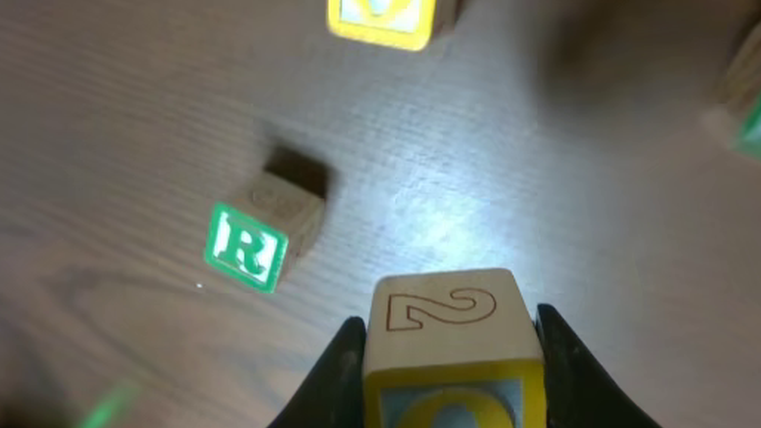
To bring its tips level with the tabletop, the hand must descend 3.5 inches.
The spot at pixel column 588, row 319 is 0.0 inches above the tabletop.
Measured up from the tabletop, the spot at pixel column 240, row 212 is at 1.1 inches.
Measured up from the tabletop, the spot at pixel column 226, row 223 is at 1.2 inches.
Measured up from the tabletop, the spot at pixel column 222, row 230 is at 1.2 inches.
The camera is 6.3 inches above the tabletop.
